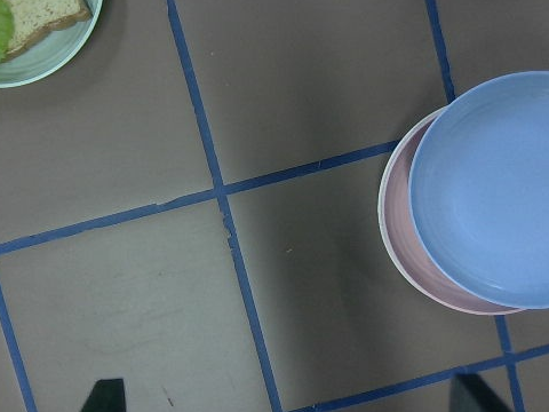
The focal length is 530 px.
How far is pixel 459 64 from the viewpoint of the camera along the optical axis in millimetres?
527

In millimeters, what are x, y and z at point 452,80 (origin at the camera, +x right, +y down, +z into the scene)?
(173, -123, 528)

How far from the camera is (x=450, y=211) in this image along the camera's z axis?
52.9 centimetres

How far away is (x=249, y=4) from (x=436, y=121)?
207 millimetres

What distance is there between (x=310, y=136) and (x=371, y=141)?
2.36 inches

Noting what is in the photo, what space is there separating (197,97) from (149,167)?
83 millimetres

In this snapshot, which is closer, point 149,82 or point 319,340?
point 149,82

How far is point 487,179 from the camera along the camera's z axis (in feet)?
1.739

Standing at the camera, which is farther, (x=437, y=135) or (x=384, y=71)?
(x=384, y=71)

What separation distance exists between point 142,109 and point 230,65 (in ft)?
0.314

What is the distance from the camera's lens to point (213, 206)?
524 mm

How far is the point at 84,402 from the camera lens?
0.534 meters

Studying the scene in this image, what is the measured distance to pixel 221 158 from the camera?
0.520 meters

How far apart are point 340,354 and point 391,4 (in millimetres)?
350

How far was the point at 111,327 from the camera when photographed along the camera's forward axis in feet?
1.732

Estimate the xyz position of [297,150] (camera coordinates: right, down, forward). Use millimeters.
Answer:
(23, -55, 524)

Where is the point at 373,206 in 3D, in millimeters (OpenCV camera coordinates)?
(98, 0, 535)

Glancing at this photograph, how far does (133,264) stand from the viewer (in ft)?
1.718

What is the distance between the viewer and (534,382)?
563 mm

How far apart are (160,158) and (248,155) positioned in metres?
0.087

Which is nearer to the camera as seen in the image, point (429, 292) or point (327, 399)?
point (429, 292)
